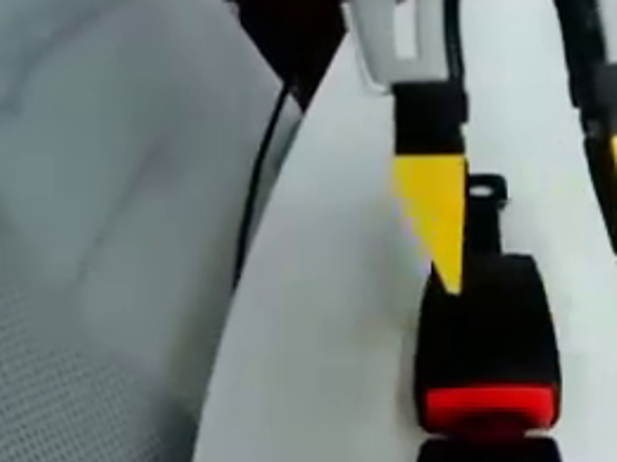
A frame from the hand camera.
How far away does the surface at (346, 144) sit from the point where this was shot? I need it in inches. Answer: 13.1 inches, roughly.
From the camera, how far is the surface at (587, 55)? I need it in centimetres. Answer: I'd say 12.8 centimetres.
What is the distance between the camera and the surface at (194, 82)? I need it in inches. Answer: It's about 11.9 inches away.
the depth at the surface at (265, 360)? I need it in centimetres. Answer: I'd estimate 21.5 centimetres.
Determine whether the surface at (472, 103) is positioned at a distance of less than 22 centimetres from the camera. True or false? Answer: False.
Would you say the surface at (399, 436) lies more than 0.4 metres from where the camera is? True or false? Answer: False.
